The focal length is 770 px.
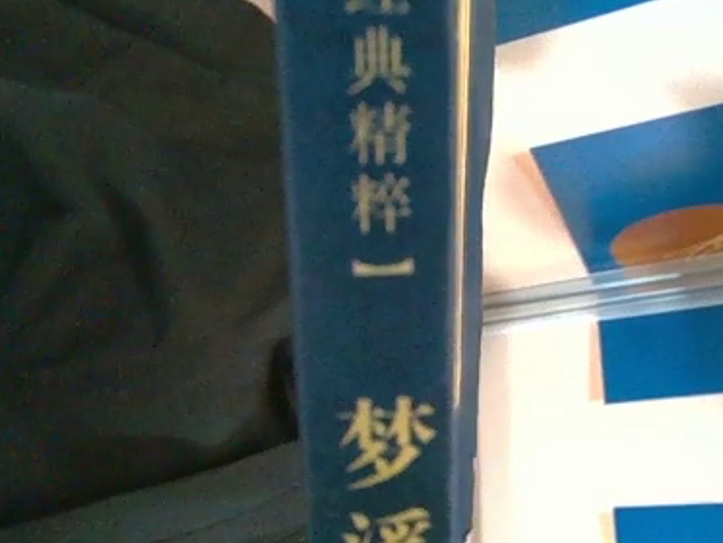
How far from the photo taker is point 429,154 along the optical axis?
44 mm

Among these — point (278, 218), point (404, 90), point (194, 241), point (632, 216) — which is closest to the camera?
point (404, 90)

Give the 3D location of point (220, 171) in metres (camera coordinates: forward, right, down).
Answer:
(0.325, -0.059, -0.041)

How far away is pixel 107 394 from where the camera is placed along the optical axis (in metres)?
0.244

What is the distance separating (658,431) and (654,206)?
23.9 cm

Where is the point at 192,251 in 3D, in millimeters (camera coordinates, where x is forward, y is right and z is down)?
(282, -62, -7)

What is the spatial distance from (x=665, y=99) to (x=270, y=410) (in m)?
0.422

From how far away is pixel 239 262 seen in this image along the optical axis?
1.032ft

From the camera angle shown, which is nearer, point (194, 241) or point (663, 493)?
point (194, 241)

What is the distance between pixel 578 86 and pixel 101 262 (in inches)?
17.04

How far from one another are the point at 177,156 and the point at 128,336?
84mm

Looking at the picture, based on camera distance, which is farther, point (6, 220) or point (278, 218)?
point (278, 218)

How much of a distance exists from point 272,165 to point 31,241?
0.509 feet

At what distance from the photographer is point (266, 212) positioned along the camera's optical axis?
35.3 cm

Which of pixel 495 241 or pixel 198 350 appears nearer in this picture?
pixel 198 350

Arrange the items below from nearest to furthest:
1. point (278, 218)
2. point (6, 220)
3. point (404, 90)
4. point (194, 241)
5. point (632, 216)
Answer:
point (404, 90) < point (6, 220) < point (194, 241) < point (278, 218) < point (632, 216)

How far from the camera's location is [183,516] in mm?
264

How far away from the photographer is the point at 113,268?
0.812 ft

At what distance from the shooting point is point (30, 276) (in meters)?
0.222

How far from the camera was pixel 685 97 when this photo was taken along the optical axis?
58.0 centimetres

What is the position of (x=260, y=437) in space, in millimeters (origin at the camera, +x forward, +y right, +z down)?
(309, -41, 68)

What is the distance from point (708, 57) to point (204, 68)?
1.247 feet

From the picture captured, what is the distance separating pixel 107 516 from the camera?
9.26 inches
